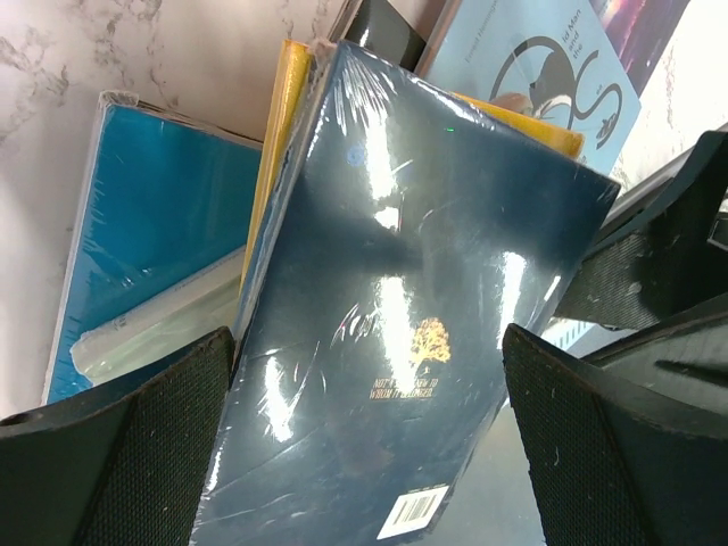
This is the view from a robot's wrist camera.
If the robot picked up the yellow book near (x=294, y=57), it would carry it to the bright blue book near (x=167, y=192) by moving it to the left in the frame.
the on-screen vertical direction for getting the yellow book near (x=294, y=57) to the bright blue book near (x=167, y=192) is down
